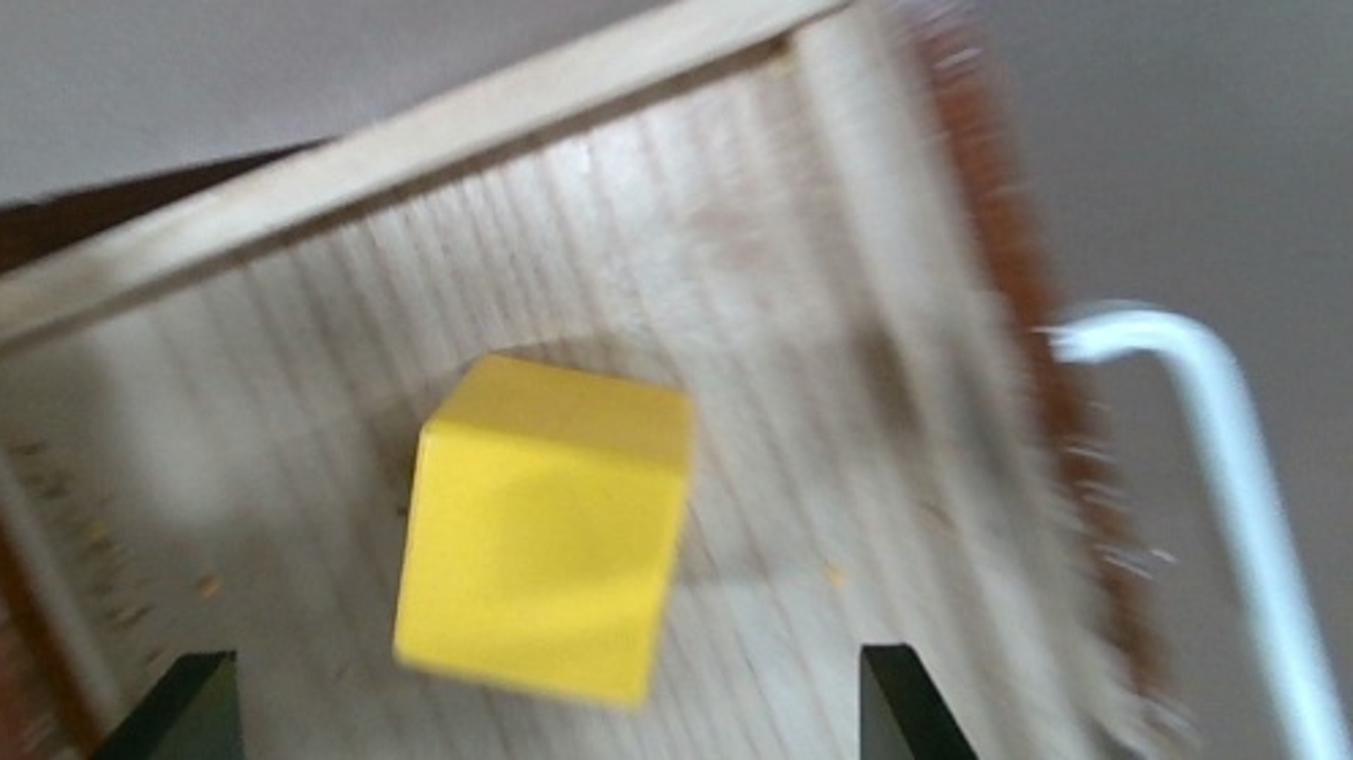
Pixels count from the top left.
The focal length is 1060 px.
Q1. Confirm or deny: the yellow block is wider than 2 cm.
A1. Yep.

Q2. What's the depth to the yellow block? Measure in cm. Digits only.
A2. 19.3

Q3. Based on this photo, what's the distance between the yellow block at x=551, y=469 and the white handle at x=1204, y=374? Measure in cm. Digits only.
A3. 23.1

